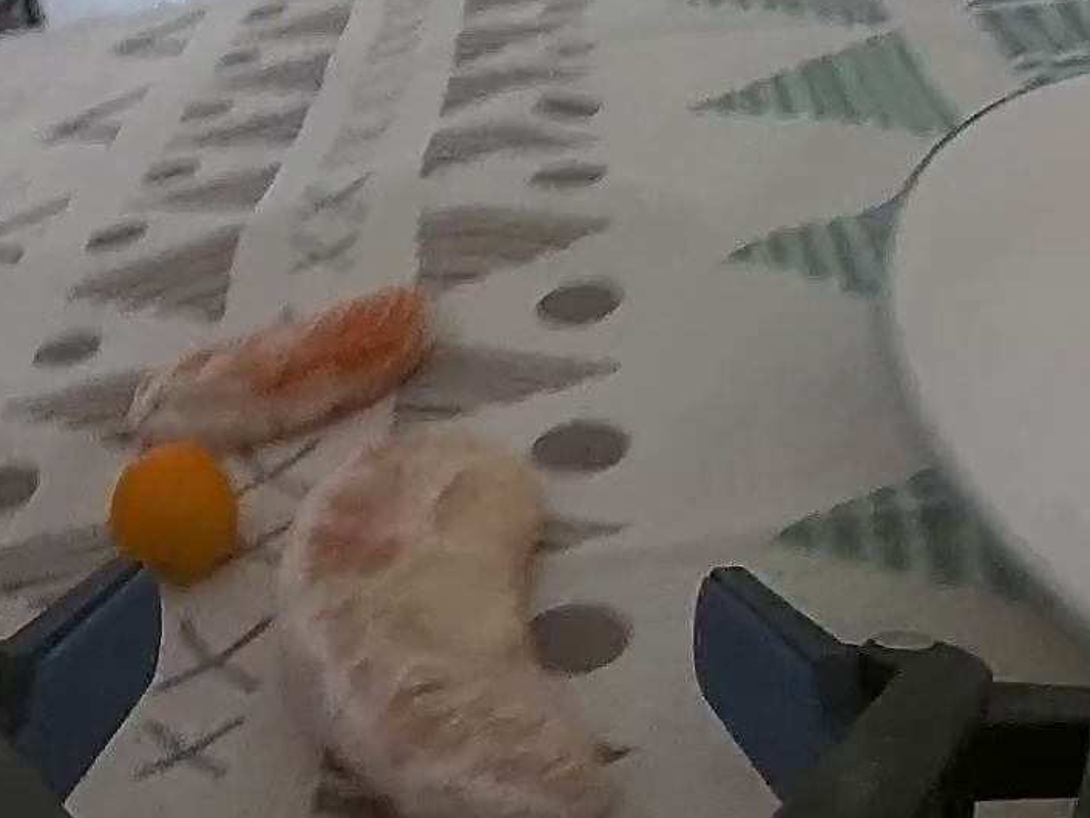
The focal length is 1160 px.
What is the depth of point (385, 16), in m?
0.438
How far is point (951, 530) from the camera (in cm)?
17.9
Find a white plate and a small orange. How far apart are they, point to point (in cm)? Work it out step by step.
White plate: pixel (1061, 238), depth ~ 20.9 cm
Small orange: pixel (176, 516), depth ~ 20.3 cm
Gap in the image plane ~ 18.1 cm
Depth gap = 20.9 - 20.3 = 0.6 cm
Distance = sqrt(gap in the image plane**2 + depth gap**2) = sqrt(18.1**2 + 0.6**2) = 18.1 cm
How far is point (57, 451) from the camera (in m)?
0.248
